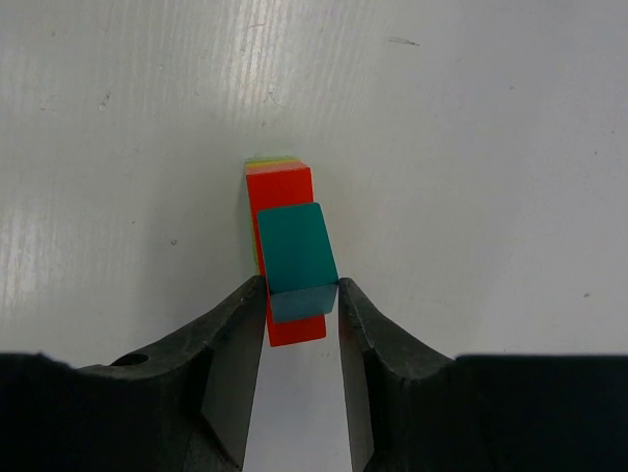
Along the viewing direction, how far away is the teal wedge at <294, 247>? About 15.3 cm.
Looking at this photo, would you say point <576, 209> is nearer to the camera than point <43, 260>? no
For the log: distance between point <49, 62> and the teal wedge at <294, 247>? My estimate is 14.8 cm.
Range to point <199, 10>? Roughly 19.3 cm.
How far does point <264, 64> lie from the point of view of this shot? It's about 20.4 cm away.
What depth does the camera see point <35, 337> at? Around 21.9 cm.
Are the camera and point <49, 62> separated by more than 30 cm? no
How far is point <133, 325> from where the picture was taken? Depth: 22.7 cm.
